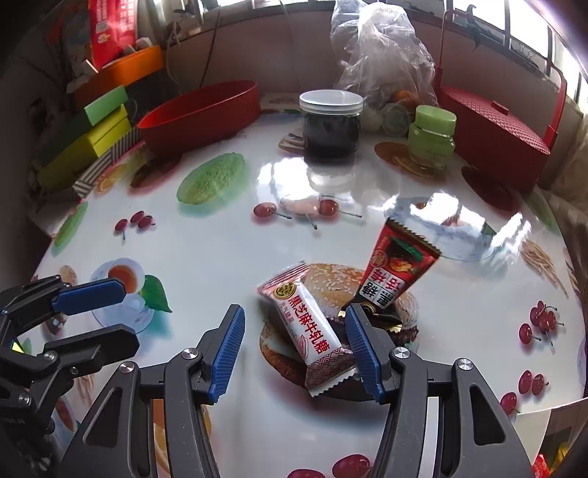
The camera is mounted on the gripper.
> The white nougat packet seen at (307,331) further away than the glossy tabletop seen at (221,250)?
Nope.
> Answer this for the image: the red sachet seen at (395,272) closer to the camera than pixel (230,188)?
Yep.
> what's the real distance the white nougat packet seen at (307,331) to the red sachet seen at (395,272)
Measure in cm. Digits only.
5.4
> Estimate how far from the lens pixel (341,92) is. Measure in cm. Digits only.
21.1
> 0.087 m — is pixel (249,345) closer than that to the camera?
Nope.
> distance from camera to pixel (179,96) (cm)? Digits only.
34.0
